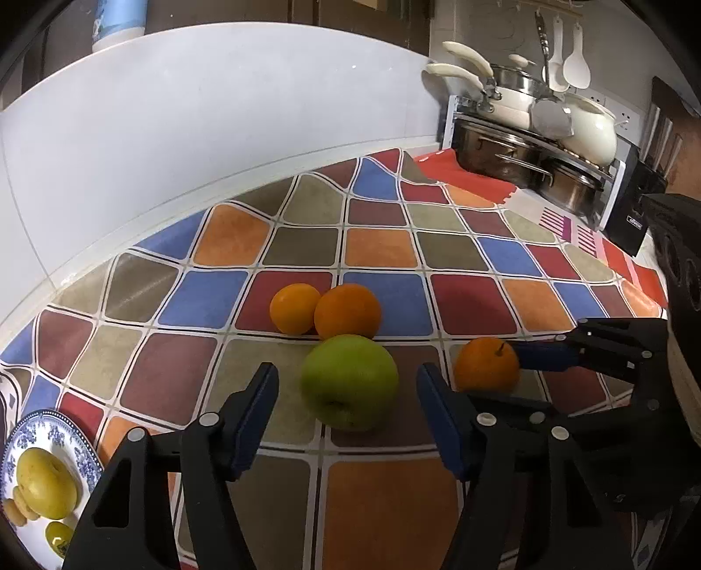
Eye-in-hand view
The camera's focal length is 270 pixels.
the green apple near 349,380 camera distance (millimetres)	112
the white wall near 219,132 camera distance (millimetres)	219
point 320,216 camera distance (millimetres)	306
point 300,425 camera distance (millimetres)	135
